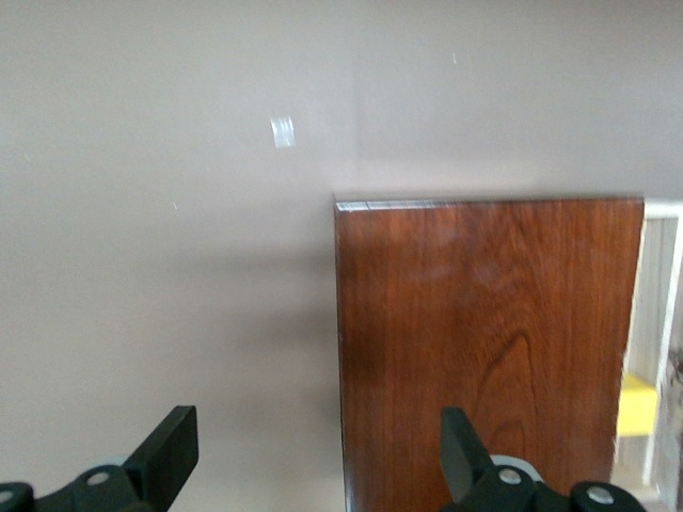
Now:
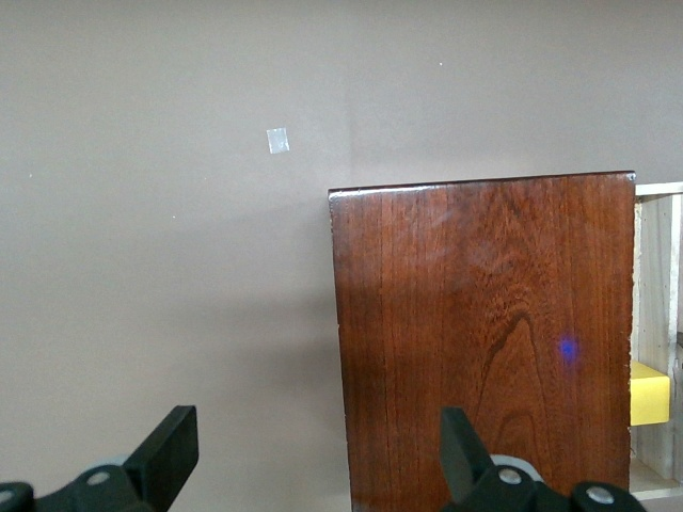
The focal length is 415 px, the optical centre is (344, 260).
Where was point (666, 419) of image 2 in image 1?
[650, 429]
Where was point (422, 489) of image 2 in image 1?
[413, 491]
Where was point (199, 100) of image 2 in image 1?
[202, 87]
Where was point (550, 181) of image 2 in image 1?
[559, 205]
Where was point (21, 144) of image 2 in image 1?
[18, 125]
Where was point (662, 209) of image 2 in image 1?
[666, 229]
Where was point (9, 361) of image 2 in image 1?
[9, 342]
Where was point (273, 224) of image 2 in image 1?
[276, 218]
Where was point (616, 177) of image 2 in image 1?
[626, 203]
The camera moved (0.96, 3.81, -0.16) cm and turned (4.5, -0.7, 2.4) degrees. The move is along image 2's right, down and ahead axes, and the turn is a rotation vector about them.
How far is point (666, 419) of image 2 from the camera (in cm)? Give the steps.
Match in image 1: (650, 429)
Lens distortion: small
Without the rotation = (650, 429) rotated by (-4.5, 0.7, -2.4) degrees = (677, 456)
Parallax in y = 456 - 419 = 37 px
Pixels from centre = 456 - 260 = 196 px
Depth = (focal length * move down - pixels from centre * move ahead) / parallax = (415 * 3.81 - 196 * (-0.16)) / 37 = (1581.15 - (-31.36)) / 37 = 1612.51 / 37 = 43.6 cm
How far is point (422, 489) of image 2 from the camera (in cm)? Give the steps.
Match in image 1: (413, 491)
Lens distortion: small
Without the rotation = (413, 491) rotated by (-4.5, 0.7, -2.4) degrees = (433, 533)
Parallax in y = 533 - 489 = 44 px
Pixels from centre = 533 - 260 = 273 px
Depth = (focal length * move down - pixels from centre * move ahead) / parallax = (415 * 3.81 - 273 * (-0.16)) / 44 = (1581.15 - (-43.68)) / 44 = 1624.83 / 44 = 36.9 cm
